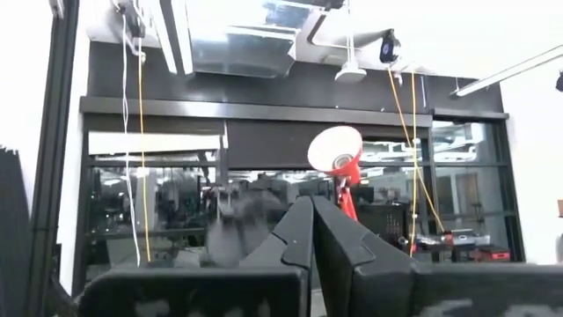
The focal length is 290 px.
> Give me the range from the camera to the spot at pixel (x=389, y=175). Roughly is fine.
4.0 m
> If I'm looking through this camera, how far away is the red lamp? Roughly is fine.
0.6 m
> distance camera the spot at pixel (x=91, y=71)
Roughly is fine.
3.3 m
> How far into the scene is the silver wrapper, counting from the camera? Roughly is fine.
No silver wrapper in view
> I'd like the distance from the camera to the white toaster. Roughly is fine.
Not in view
